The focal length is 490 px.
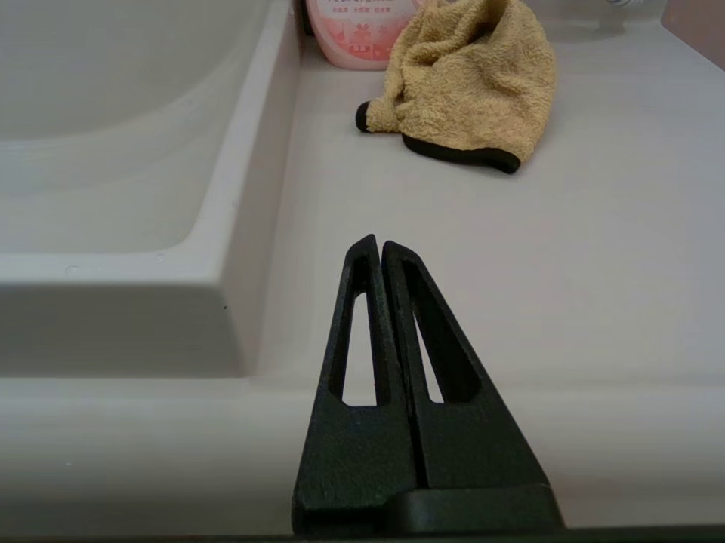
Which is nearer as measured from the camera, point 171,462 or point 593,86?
point 171,462

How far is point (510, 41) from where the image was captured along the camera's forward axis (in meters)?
0.316

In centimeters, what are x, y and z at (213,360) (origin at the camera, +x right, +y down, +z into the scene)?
(-6.0, 3.6, 19.2)

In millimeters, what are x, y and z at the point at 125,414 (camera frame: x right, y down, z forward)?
(-92, 56, 184)

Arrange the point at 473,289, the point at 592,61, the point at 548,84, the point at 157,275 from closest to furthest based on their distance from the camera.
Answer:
the point at 157,275 → the point at 473,289 → the point at 548,84 → the point at 592,61

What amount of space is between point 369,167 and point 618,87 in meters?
0.235

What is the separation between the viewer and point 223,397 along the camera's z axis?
19.0cm

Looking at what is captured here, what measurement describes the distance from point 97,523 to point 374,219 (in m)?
0.190

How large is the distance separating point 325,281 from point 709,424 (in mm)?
170

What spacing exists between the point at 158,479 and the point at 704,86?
0.475 meters

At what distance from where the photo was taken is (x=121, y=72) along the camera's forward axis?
406 millimetres

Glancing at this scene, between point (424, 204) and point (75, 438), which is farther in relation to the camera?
point (424, 204)

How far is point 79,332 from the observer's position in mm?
178

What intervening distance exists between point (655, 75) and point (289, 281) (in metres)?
0.368

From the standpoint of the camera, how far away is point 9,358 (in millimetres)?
187

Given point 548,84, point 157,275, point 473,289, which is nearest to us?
point 157,275

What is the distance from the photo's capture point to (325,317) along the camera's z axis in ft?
0.738

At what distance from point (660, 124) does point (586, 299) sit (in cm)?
19.8

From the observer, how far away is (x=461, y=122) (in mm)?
322

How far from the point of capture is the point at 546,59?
334 mm

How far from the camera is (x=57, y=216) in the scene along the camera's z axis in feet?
1.133

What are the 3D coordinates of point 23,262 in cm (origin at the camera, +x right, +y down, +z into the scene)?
(-11.9, -0.3, 16.6)

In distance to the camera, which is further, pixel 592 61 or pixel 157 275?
pixel 592 61
